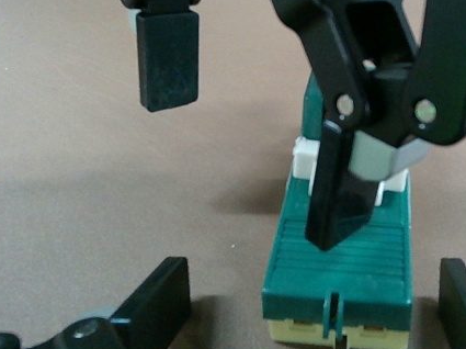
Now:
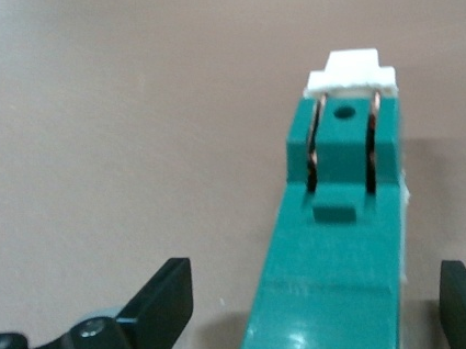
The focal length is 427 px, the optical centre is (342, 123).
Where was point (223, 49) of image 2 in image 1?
[217, 31]
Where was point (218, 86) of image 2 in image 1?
[213, 63]
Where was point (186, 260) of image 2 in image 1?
on the gripper
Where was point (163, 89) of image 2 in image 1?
hidden
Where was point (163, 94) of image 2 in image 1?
hidden
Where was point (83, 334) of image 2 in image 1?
on the gripper
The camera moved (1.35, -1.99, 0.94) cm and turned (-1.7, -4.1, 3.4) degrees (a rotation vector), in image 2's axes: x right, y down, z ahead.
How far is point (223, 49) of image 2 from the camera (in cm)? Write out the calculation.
In image 1: (217, 31)
Lens distortion: small
Without the rotation = (217, 31) rotated by (1.7, 4.1, -3.4) degrees = (243, 26)
Disparity in y = 26 - 49 = -23 px
Pixels from centre = 26 - 123 = -97 px
Depth = (focal length * move down - pixels from centre * move ahead) / disparity = (427 * (-1.99) - (-97) * 0.94) / (-23) = (-849.73 - (-91.18)) / (-23) = -758.55 / (-23) = 33.0 cm
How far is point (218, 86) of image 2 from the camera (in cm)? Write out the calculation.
In image 1: (213, 63)
Lens distortion: small
Without the rotation = (213, 63) rotated by (1.7, 4.1, -3.4) degrees = (242, 58)
Disparity in y = 58 - 86 = -28 px
Pixels from centre = 58 - 123 = -65 px
Depth = (focal length * move down - pixels from centre * move ahead) / disparity = (427 * (-1.99) - (-65) * 0.94) / (-28) = (-849.73 - (-61.1)) / (-28) = -788.63 / (-28) = 28.2 cm
